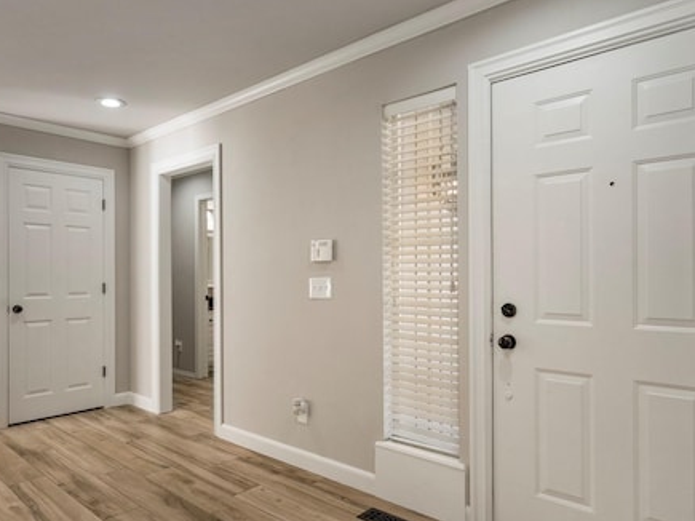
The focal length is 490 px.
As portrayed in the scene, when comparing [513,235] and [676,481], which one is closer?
[676,481]

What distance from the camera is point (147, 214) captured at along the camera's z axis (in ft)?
13.9

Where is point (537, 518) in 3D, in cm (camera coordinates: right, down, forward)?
(81, 111, 221)

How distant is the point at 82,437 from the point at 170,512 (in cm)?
149

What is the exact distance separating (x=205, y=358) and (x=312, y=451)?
3045mm

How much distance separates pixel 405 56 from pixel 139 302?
122 inches

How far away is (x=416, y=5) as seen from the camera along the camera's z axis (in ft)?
8.04

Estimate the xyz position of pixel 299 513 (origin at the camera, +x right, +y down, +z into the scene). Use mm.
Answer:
(-249, 1281, 2436)

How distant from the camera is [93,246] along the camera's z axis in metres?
4.15

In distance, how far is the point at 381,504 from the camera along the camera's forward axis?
257 centimetres

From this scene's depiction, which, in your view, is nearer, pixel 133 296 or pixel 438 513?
pixel 438 513

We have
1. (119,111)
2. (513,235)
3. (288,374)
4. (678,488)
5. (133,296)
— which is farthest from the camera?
(133,296)

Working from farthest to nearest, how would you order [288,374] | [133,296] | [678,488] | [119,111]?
[133,296], [119,111], [288,374], [678,488]

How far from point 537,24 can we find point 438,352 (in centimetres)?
153

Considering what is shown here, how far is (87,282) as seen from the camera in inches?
161

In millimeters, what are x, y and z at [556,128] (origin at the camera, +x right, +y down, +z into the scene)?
(859, -549, 2202)

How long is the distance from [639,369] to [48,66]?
3.42 metres

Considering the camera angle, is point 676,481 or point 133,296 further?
point 133,296

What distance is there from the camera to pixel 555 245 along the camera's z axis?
2193mm

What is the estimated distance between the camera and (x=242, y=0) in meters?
2.28

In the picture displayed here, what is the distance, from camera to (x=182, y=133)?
3.92 m

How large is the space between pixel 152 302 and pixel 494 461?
10.0ft

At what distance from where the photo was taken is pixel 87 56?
2.73 m
